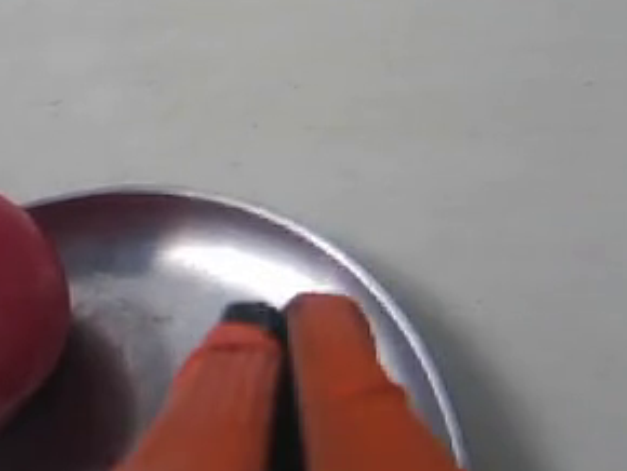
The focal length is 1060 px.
Camera distance of the surface at (59,9)? Answer: Around 500mm.
Range to the surface at (625,223)? Answer: Around 334mm.
depth from camera for the surface at (206,361) Answer: Around 102mm.
